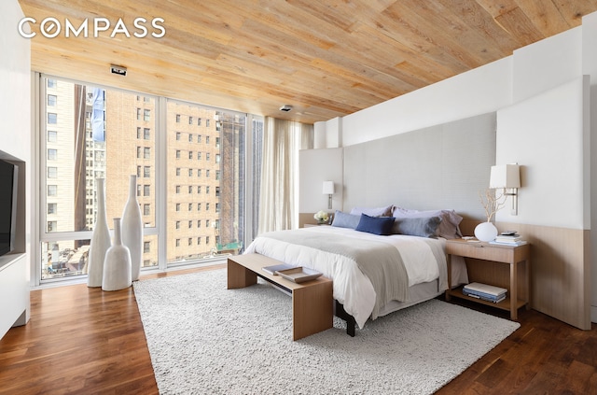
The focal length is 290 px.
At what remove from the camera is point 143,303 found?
9.39 feet

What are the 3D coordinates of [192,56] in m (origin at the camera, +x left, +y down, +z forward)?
(1.13, -1.50, 3.04)

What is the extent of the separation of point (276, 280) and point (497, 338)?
1735 mm

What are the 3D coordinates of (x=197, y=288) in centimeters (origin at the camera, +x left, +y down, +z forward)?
(119, 106, 336)

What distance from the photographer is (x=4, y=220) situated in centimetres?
212

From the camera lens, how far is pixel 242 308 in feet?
9.01

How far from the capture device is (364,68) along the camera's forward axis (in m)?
3.35

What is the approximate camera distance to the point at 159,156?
4.25 m

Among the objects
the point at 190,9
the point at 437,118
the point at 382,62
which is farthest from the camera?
the point at 437,118

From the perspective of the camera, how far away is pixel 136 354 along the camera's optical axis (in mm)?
1976

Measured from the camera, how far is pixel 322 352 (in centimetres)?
197

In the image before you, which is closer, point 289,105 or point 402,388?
point 402,388

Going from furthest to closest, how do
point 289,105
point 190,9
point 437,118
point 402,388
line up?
point 289,105 → point 437,118 → point 190,9 → point 402,388

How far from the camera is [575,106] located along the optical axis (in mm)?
2332

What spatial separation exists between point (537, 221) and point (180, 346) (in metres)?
3.24

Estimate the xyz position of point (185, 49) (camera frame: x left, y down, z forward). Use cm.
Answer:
(114, -149, 288)

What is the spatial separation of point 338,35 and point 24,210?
3.14m

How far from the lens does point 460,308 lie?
2742 millimetres

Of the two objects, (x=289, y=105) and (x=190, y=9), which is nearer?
(x=190, y=9)

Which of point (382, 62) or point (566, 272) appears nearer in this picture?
point (566, 272)

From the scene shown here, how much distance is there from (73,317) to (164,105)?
3003 millimetres

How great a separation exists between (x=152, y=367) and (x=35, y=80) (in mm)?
3722

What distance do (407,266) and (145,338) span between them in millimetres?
2239
